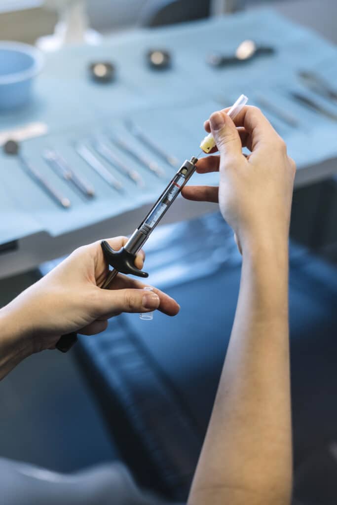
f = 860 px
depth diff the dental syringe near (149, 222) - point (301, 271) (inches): -13.3
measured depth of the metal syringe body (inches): 26.5
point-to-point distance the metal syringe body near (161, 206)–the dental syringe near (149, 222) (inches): 0.7
